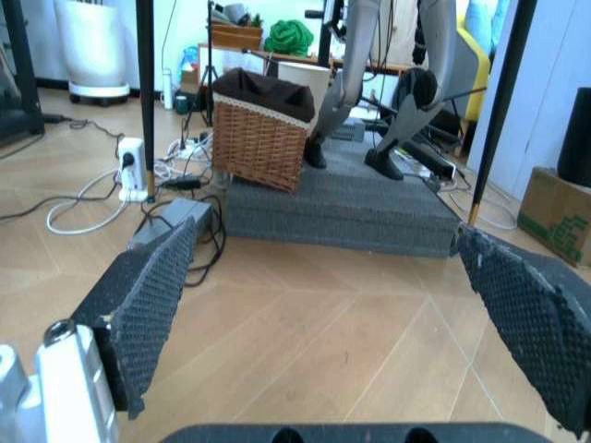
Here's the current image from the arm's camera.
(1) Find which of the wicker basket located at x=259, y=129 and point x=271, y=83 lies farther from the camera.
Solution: The more distant is point x=271, y=83.
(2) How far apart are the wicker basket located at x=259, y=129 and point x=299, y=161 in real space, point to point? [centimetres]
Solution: About 14.6 cm, straight-line.
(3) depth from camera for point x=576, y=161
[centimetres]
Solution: Looks like 109.8 cm.
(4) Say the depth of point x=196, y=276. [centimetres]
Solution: Approximately 79.4 cm.
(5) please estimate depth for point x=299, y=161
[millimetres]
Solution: Roughly 963 mm.
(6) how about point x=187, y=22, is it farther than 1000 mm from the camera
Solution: Yes.
